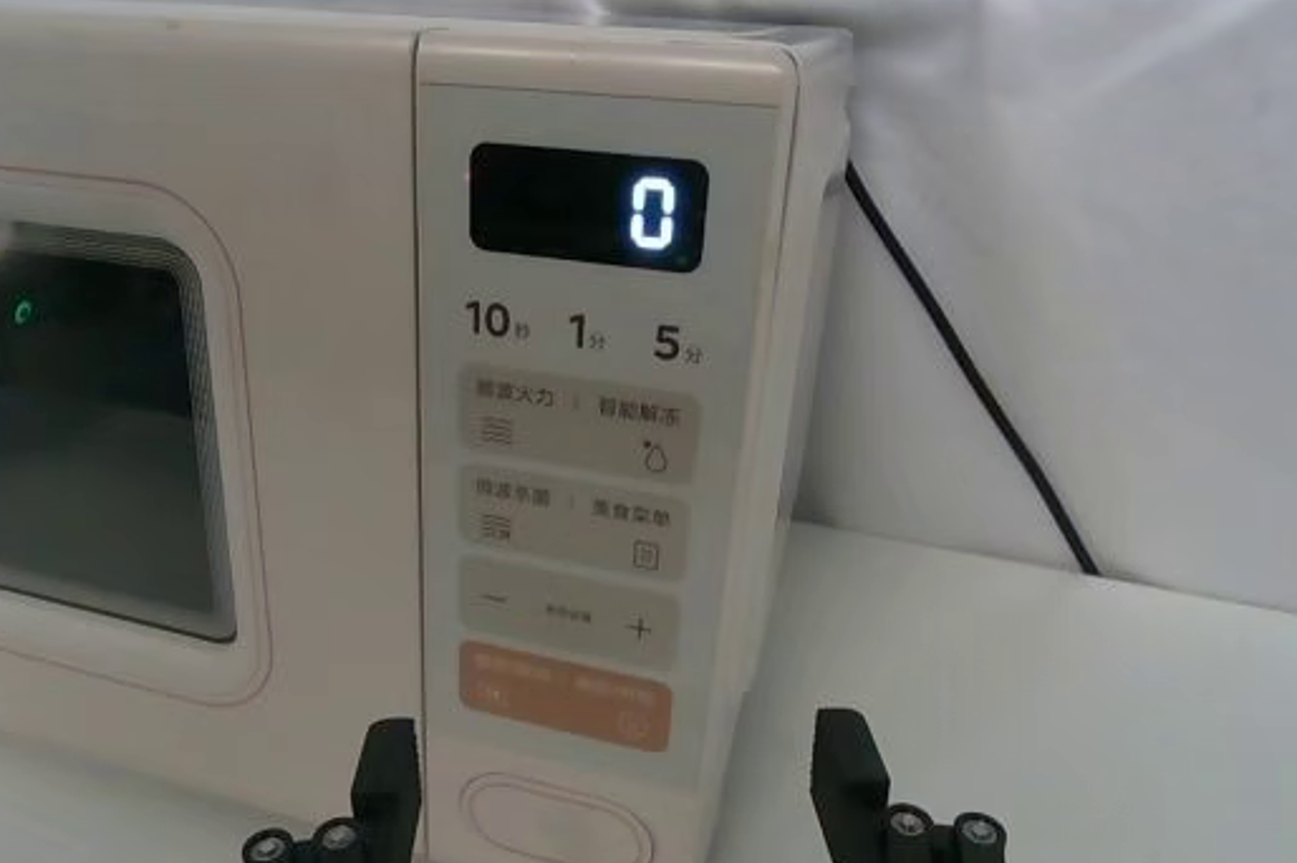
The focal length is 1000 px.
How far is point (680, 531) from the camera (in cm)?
23.7
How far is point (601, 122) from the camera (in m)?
0.208
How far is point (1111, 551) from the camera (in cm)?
50.2
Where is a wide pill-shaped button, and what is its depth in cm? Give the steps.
Location: (558, 821)
Edges: (461, 801), (652, 849)
Size in pixels = √((652 - 461)² + (849 - 801)²) = 197 px
Physical size ≈ 5.7 cm
Depth = focal length × physical size / size in pixels = 1000 × 5.7 / 197 = 28.9 cm
